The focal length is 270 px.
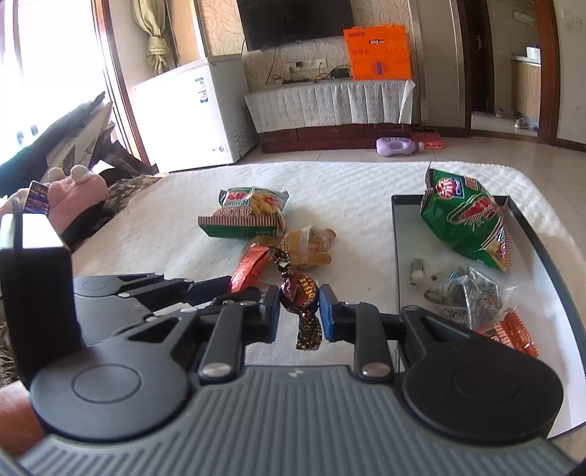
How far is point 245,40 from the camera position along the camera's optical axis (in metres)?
2.063

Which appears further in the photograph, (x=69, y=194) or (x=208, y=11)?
(x=208, y=11)

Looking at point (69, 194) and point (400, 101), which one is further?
point (400, 101)

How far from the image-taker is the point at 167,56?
7.308 feet

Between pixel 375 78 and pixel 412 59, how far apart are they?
0.504 m

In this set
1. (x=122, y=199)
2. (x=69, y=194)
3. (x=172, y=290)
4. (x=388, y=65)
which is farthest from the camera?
(x=388, y=65)

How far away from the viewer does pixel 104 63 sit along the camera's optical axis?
1.770m

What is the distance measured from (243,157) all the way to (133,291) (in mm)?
2193

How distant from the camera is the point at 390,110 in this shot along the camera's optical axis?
1.680m

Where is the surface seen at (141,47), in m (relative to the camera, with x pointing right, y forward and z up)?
(-1.641, 2.030, 1.872)

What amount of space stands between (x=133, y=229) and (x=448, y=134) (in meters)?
2.337

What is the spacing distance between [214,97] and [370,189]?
177.6cm

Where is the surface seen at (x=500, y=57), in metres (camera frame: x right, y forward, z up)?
(2.549, 2.202, 2.124)

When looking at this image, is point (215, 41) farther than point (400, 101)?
Yes

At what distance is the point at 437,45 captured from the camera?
158.6 centimetres

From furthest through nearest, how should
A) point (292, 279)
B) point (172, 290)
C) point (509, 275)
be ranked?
point (509, 275) → point (172, 290) → point (292, 279)

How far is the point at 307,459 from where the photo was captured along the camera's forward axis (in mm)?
35

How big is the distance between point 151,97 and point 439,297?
2.508 m

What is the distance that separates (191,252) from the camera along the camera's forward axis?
378mm

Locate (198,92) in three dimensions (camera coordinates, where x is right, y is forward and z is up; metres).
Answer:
(-0.760, 1.791, 1.016)

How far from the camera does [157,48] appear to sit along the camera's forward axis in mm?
2090

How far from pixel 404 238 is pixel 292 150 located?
6.311 ft

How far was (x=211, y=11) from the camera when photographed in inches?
76.63
